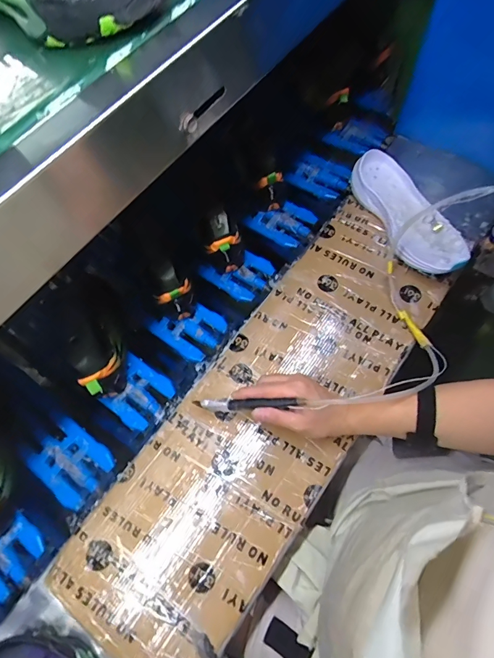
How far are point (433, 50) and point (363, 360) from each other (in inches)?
16.15

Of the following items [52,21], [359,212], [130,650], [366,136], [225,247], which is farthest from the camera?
[366,136]

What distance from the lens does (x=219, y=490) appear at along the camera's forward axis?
0.529 metres

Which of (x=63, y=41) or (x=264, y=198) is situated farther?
(x=264, y=198)

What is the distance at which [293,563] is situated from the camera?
20.93 inches

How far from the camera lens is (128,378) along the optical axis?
647 millimetres

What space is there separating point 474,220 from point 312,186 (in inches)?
12.66

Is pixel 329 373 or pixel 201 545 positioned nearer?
pixel 201 545

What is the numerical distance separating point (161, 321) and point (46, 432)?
25.7 centimetres

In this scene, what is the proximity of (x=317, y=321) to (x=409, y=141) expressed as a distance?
0.472 meters

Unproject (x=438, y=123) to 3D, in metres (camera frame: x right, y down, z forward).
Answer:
(0.340, -0.366, 0.688)

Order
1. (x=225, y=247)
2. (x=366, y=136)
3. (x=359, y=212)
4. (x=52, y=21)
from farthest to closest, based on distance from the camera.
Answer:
(x=366, y=136), (x=359, y=212), (x=225, y=247), (x=52, y=21)

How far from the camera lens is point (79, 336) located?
569mm

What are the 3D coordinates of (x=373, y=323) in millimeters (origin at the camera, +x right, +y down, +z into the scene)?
(204, -9, 623)

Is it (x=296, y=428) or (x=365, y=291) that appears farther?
(x=365, y=291)

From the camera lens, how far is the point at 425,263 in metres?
0.619

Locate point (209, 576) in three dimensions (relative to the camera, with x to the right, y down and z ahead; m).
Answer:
(-0.048, 0.312, 0.488)

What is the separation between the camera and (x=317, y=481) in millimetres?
527

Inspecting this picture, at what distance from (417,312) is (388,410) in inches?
8.56

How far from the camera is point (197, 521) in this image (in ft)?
1.683

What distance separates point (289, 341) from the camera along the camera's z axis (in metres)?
0.615

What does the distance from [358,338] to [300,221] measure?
0.953 feet

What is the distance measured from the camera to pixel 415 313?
629 millimetres
